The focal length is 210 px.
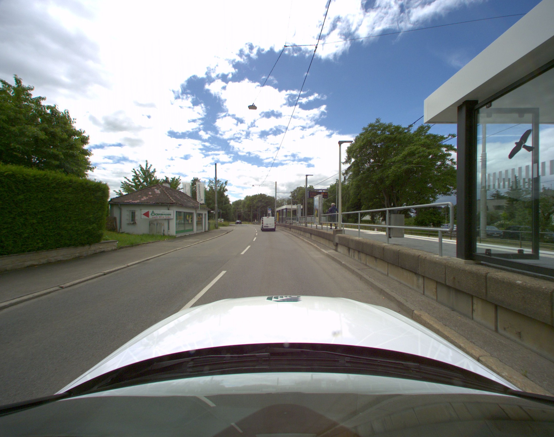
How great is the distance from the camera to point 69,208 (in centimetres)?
733

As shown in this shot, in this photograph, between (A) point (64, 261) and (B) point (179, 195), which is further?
(B) point (179, 195)

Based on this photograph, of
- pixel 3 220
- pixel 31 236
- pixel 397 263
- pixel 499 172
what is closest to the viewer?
pixel 499 172

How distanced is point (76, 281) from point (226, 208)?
166 feet

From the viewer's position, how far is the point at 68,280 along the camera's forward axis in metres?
5.40

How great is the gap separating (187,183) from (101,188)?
24348 mm

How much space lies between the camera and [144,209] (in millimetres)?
15938

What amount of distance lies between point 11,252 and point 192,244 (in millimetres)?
7505

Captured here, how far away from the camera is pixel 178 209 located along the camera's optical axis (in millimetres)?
17065

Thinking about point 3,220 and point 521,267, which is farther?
point 3,220

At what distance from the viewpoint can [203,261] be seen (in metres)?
7.93

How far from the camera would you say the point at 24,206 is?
19.9 ft

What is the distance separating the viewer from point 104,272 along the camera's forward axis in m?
6.22

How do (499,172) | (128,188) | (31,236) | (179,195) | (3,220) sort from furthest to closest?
(128,188) > (179,195) > (31,236) > (3,220) > (499,172)

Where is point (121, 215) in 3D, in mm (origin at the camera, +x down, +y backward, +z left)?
(-124, -15785, 12134)

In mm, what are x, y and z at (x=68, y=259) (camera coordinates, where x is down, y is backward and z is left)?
(1507, -7540, 7739)

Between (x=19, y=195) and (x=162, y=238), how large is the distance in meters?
8.88

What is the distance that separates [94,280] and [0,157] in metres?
9.76

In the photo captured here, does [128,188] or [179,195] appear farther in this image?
[128,188]

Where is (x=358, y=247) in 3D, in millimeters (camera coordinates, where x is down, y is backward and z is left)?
(933, -6425, -2392)

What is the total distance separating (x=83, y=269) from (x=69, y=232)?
1.91 metres

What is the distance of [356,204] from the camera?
41.6 m

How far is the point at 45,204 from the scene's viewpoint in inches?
261
